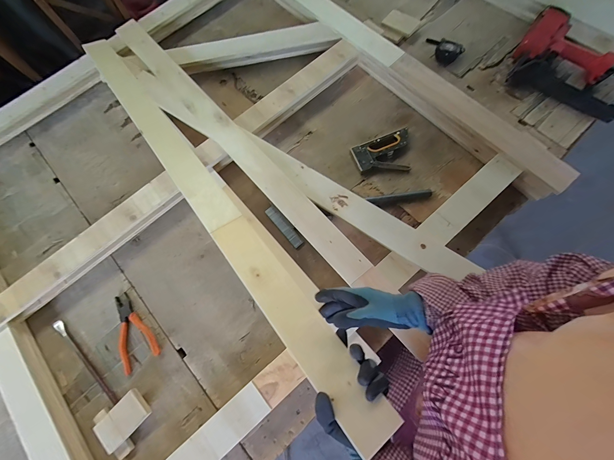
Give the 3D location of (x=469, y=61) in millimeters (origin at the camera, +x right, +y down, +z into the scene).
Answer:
(481, -498, 799)

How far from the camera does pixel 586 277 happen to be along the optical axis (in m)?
0.308

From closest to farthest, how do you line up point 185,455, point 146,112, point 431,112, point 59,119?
point 185,455 → point 146,112 → point 431,112 → point 59,119

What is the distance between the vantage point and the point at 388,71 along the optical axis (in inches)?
30.39

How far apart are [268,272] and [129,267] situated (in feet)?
1.562

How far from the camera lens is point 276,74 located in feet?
2.845

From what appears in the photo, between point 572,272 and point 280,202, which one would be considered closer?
point 572,272

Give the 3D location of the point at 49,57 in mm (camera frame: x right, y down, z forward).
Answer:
(-1348, -905, 1415)

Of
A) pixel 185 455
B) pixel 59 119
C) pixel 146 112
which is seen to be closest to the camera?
pixel 185 455

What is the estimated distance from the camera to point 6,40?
51.66 inches

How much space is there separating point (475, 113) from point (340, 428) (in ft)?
2.463

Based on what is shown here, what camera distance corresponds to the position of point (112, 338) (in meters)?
0.676

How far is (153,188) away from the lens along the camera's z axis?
2.367ft

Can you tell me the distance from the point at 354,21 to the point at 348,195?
57.1cm

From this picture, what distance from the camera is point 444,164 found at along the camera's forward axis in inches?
29.41

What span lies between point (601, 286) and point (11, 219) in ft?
4.138

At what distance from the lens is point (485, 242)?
1.285 meters

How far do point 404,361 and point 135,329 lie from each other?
26.12 inches

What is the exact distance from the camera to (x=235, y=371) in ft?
2.083

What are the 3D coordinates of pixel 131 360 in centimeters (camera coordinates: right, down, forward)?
(-42.5, 31.6, 65.5)

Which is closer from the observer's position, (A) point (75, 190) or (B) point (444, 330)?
(B) point (444, 330)

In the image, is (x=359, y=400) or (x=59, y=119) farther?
(x=59, y=119)

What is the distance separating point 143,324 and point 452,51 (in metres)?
1.132
